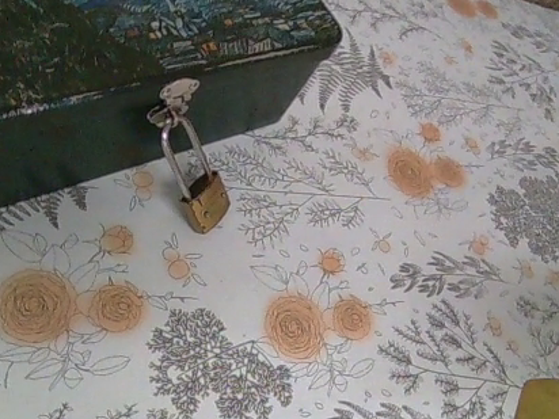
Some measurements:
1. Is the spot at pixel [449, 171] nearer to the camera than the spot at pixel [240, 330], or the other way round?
The spot at pixel [240, 330]
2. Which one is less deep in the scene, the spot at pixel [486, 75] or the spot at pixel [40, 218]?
The spot at pixel [40, 218]
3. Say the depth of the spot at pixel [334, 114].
42.2 centimetres
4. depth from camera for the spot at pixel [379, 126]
43.7 centimetres
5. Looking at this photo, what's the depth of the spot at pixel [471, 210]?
43.7 centimetres
